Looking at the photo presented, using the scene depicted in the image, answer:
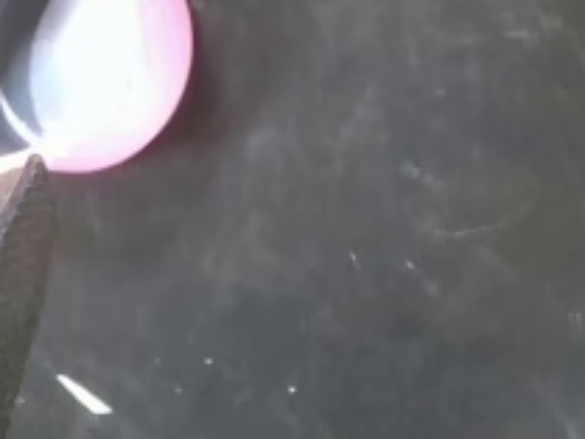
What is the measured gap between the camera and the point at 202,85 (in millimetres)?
296

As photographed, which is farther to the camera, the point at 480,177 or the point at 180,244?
the point at 180,244

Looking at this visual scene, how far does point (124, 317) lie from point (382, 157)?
0.335 ft

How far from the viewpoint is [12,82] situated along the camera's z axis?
12.54 inches

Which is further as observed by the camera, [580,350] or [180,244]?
[180,244]

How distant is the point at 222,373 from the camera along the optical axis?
29.4cm

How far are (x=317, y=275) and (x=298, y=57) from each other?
6.8 centimetres

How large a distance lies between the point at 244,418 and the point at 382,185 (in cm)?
8.7

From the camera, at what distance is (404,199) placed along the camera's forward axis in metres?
0.275

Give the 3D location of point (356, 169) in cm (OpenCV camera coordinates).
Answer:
(2.0, -1.5, 28.0)

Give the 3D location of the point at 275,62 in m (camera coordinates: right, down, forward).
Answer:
(-0.005, -0.049, 0.288)

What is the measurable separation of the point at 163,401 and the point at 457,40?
0.489 feet

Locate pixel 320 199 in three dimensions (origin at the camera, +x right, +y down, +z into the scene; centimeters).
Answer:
(0.9, -0.6, 28.4)

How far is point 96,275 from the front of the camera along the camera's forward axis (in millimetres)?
309

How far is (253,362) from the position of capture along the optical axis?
291 millimetres

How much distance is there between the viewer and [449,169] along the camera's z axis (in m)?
0.271

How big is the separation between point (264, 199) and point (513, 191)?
7.7 centimetres

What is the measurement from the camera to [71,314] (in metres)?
0.312

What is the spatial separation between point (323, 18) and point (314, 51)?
0.011m

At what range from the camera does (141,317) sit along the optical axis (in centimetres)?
30.4
